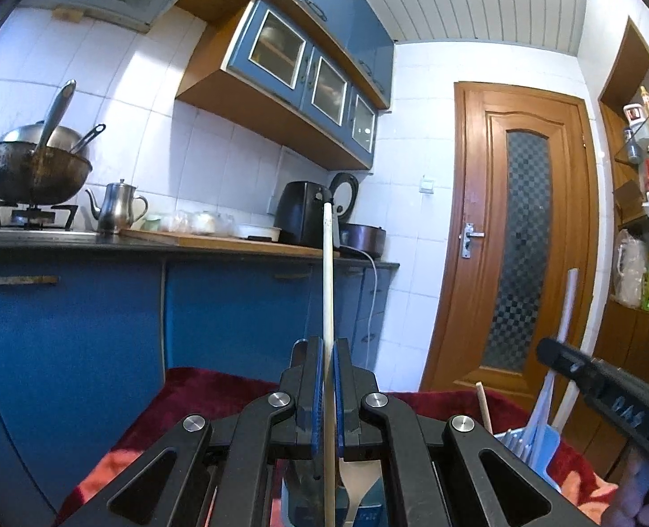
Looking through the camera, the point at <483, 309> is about 1.21 m away.
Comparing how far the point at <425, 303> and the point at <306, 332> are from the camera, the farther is the point at <425, 303>.
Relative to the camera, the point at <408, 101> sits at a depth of 1.44 m.
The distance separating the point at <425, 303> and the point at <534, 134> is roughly 1.15 m.
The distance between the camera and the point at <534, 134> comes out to 1.05 m.
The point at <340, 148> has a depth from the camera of 1.27 m.
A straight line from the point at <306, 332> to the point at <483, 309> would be 0.93 m long.
